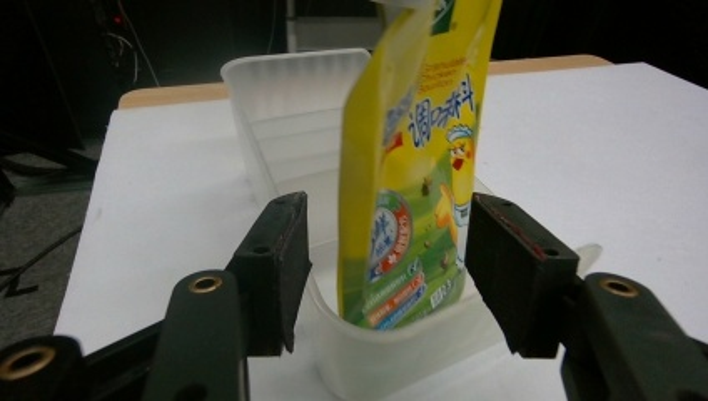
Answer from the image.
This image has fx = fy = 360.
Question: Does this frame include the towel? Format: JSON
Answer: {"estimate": false}

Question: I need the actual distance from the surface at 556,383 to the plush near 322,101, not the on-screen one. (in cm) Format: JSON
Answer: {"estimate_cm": null}

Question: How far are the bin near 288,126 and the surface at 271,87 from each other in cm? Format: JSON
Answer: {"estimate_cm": 3.4}

